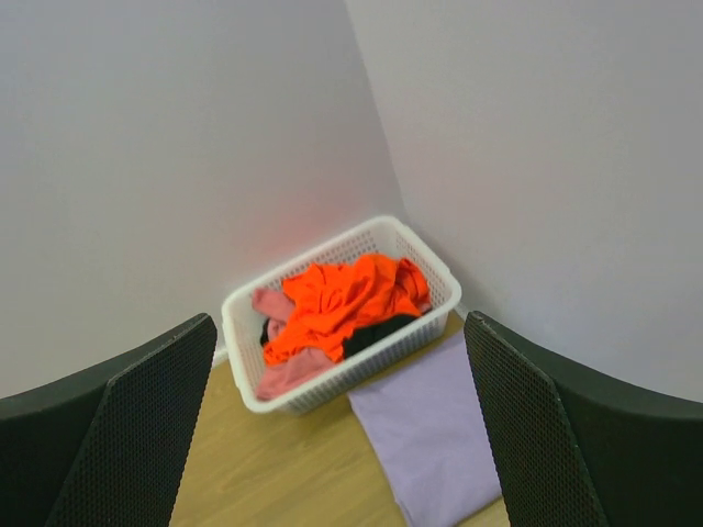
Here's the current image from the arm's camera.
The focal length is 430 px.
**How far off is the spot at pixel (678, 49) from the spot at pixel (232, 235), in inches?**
24.1

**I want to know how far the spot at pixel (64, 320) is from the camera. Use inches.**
26.4

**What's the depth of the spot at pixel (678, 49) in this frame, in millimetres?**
252

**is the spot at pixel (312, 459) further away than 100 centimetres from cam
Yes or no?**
No.

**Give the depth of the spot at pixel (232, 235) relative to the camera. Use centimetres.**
71.3

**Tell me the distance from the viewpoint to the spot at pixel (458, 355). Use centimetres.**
64.6

